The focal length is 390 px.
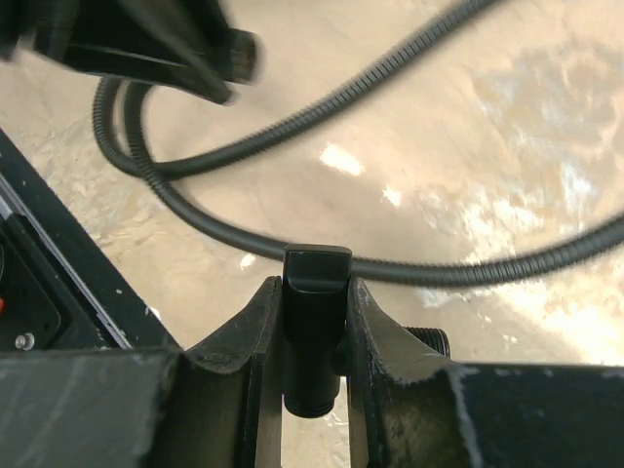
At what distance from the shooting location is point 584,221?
0.687ft

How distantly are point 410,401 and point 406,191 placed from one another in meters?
0.206

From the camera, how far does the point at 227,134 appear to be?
292mm

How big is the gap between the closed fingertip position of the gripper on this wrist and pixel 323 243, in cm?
10.5

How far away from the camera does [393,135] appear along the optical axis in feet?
0.829

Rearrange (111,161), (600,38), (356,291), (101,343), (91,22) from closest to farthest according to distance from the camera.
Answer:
(356,291) → (91,22) → (600,38) → (101,343) → (111,161)

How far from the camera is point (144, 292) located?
0.942ft

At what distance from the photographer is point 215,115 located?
29.9cm

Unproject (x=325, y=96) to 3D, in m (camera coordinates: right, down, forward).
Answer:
(0.004, -0.103, 0.274)

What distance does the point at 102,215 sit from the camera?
0.314m

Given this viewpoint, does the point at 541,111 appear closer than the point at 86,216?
Yes

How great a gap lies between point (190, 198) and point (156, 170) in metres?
0.035

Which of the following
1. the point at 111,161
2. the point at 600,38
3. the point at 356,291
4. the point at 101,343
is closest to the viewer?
the point at 356,291

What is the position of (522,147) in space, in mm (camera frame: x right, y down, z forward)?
(121, -55, 227)

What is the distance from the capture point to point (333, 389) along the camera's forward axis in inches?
5.84

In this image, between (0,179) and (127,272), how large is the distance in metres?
0.190

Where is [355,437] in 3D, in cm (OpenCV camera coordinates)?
(1.0, 5.3, 10.2)

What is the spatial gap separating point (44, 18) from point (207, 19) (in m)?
0.062

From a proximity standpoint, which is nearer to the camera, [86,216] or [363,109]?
[363,109]

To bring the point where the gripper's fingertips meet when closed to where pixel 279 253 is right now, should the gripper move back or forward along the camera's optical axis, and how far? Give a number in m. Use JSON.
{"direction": "forward", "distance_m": 0.101}

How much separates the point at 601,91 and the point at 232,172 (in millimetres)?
240

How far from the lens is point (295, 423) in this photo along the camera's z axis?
23.5 cm

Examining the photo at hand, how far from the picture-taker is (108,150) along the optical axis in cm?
31.2

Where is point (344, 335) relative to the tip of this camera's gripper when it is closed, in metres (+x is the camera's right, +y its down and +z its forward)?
(0.010, 0.017, -0.011)

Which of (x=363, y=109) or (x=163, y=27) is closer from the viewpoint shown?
(x=163, y=27)

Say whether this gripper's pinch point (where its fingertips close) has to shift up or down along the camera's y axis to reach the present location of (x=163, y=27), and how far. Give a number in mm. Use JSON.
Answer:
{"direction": "up", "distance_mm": 95}

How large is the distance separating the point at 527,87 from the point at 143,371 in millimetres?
267
